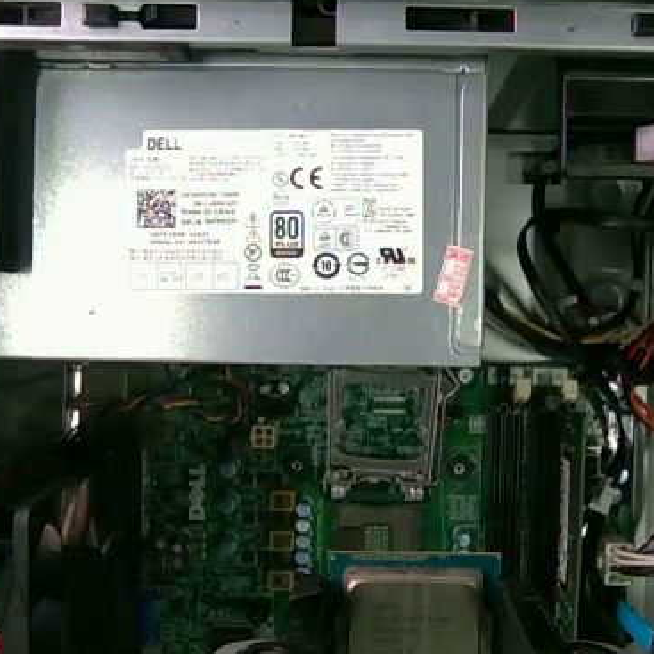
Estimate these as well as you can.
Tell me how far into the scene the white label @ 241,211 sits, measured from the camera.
It's 18.3 cm away.
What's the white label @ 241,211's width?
Just about 4.2 cm.
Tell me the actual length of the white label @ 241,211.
It comes to about 7.7 cm.
